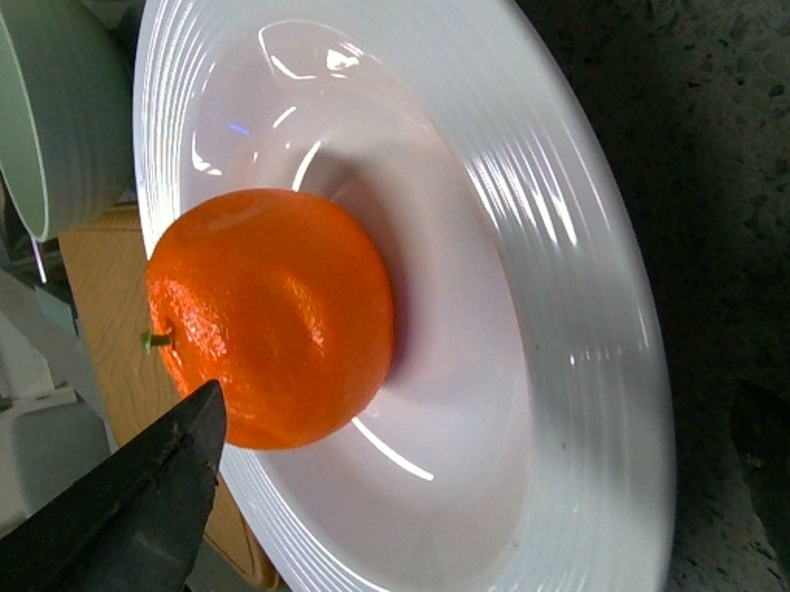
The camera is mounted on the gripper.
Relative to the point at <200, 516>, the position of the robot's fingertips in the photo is higher.
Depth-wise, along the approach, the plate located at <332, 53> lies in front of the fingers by 7.9 cm.
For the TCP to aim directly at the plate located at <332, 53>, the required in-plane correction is 2.8 cm to the left and 3.8 cm up.
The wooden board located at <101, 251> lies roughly 37.7 cm from the fingertips.
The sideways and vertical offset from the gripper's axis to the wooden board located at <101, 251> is 21.7 cm to the left and 13.1 cm down.
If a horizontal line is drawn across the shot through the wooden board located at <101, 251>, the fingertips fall below it.
